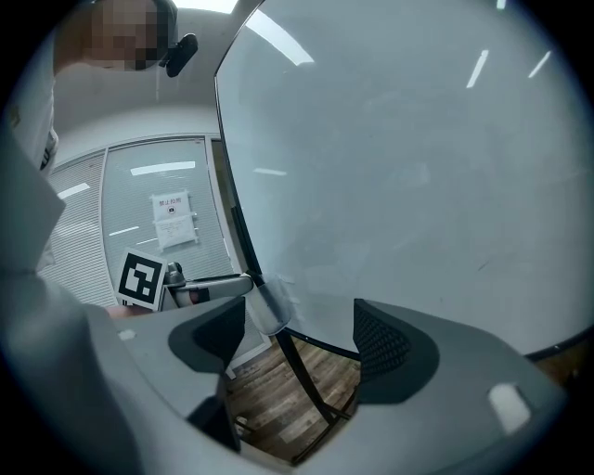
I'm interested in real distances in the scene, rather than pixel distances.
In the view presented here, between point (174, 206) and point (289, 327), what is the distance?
1.324 m

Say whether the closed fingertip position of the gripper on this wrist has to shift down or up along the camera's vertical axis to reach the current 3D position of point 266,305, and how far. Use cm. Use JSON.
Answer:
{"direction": "down", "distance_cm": 6.9}

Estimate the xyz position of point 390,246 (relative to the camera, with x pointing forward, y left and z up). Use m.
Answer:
(0.117, -0.087, -0.011)

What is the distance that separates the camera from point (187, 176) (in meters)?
1.074

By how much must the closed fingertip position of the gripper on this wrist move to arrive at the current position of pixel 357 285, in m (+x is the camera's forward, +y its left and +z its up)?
(0.044, -0.077, -0.006)

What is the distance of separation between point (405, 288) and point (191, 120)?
2.127 meters

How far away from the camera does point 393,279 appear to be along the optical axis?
12.0cm

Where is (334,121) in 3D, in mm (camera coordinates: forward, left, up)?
(121, -39, 118)

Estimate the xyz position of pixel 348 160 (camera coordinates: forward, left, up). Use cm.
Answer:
(12.5, -5.1, 7.4)

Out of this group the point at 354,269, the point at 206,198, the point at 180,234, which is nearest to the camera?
the point at 354,269

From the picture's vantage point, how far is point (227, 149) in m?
0.299

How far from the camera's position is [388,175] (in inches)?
4.11

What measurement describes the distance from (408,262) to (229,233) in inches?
53.39

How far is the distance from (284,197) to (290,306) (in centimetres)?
20.0

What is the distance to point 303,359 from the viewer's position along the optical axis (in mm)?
980

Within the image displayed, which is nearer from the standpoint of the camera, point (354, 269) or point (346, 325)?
point (354, 269)

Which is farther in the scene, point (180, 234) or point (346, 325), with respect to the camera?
point (180, 234)

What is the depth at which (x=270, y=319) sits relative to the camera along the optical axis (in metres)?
0.222

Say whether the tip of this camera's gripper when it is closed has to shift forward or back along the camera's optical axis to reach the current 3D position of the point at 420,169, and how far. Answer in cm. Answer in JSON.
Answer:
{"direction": "back", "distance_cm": 2.2}

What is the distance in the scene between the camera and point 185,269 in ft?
3.154

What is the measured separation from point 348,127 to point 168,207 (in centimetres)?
141.5

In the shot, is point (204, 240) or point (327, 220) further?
point (204, 240)

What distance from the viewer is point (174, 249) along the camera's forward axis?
932 mm

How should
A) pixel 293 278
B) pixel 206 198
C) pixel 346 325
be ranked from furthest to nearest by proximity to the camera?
pixel 206 198 > pixel 293 278 > pixel 346 325

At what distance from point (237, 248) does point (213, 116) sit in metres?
1.639

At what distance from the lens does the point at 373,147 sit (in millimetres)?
105

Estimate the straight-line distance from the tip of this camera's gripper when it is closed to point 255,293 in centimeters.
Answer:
13.5
